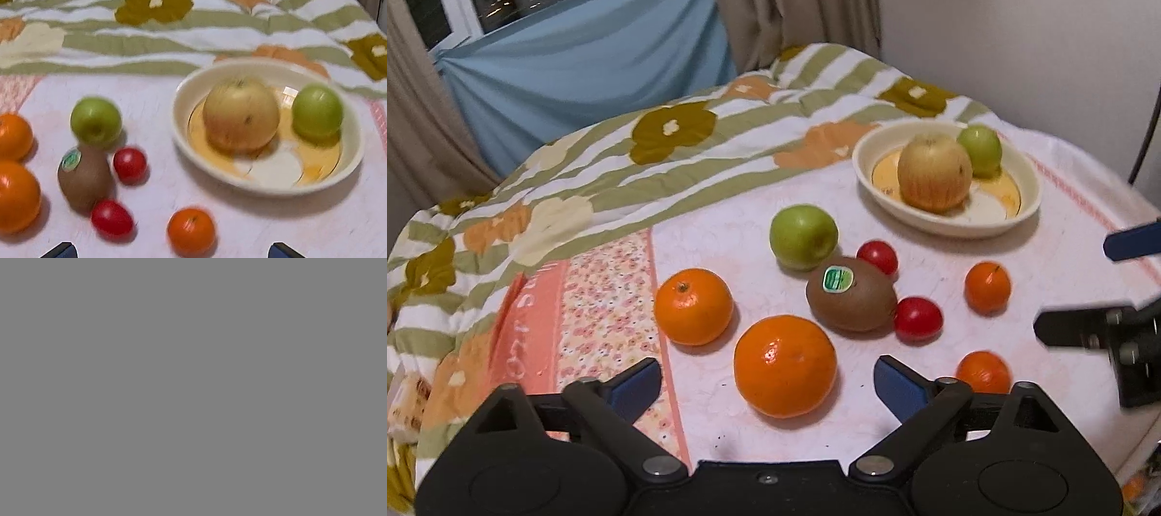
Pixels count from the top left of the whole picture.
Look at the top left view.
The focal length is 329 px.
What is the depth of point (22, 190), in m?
0.25
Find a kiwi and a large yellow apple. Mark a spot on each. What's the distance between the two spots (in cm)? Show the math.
Kiwi: at (84, 180), depth ~ 26.3 cm
Large yellow apple: at (240, 114), depth ~ 27.5 cm
Offset across the image ~ 14.2 cm
Depth offset = 27.5 - 26.3 = 1.2 cm
Total distance = sqrt(offset across the image**2 + depth offset**2) = sqrt(14.2**2 + 1.2**2) = 14.3 cm
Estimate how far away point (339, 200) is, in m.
0.28
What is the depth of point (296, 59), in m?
0.73
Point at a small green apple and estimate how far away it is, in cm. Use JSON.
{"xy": [317, 109], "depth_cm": 28.9}
